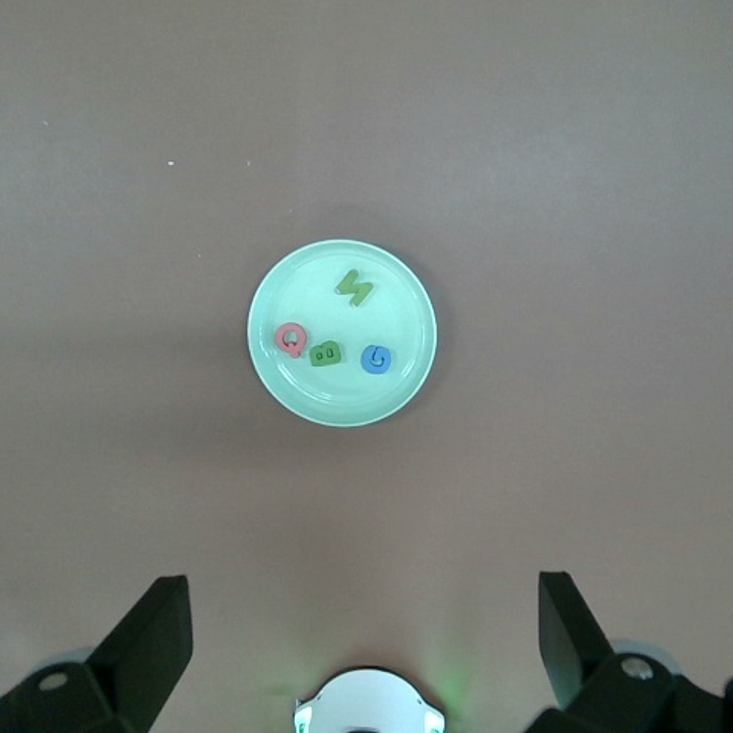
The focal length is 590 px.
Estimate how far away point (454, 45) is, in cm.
58.1
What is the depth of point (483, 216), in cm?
61.5
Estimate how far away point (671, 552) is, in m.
0.688
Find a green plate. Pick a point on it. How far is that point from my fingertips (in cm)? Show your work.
Where the fingertips would meet: at (364, 584), depth ≈ 16.4 cm
Green plate: at (400, 313), depth ≈ 63.4 cm
Ahead = object depth - fingertip depth = 63.4 - 16.4 = 47.0 cm
Right of the fingertips ≈ 0.8 cm
Down from the fingertips ≈ -11.9 cm
Distance = sqrt(ahead^2 + right^2 + down^2) = sqrt(47.0^2 + 0.8^2 + (-11.9)^2) = 48.5 cm
